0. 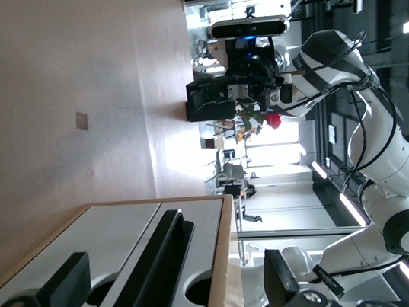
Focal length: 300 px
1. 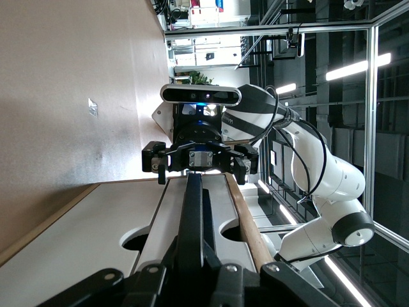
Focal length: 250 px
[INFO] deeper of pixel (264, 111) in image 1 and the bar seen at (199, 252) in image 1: Pixel (264, 111) in image 1.
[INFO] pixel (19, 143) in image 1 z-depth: 226 mm.
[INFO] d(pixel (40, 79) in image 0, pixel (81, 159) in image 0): 125 mm.
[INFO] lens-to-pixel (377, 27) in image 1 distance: 1414 mm.
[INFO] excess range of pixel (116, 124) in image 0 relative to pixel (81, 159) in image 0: 121 mm.
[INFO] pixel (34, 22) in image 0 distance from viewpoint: 335 mm.
